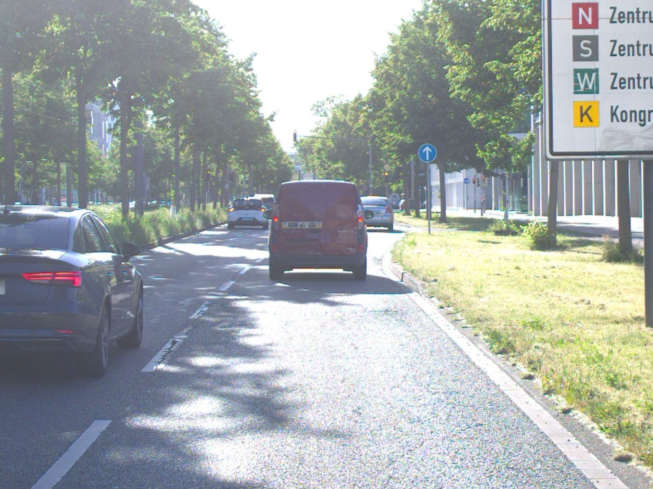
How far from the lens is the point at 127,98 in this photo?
50.6 metres

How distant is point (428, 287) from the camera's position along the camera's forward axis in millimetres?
25951

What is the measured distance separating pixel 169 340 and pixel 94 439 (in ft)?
23.4

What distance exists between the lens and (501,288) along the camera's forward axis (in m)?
24.1

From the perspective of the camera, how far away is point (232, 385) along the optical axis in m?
13.8

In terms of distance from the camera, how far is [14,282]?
12.1 m

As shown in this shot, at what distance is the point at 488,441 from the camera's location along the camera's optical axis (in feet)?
35.0

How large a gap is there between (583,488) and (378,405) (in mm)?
3499

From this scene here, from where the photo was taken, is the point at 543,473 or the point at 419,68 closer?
the point at 543,473

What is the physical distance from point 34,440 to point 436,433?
2.63 m

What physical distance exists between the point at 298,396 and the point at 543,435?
2618 millimetres

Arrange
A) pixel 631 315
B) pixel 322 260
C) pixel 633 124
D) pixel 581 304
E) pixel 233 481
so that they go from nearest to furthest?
pixel 233 481
pixel 633 124
pixel 631 315
pixel 581 304
pixel 322 260

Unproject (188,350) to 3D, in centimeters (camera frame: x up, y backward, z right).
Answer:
(-106, -1665, -139)

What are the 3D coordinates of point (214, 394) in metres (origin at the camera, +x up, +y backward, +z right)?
(-1.17, -12.99, -0.88)

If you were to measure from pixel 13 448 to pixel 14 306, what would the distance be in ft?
6.98

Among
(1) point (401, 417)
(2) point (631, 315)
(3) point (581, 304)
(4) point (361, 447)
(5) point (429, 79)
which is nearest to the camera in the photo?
(4) point (361, 447)

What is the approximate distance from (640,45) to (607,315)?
3626mm

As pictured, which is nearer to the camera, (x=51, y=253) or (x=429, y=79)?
(x=51, y=253)

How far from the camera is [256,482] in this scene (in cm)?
908

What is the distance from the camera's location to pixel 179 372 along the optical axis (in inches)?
571

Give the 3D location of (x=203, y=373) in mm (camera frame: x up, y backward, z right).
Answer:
(-1127, -14528, -1079)

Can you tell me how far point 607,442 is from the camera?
10408 mm

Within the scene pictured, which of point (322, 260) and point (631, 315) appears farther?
point (322, 260)
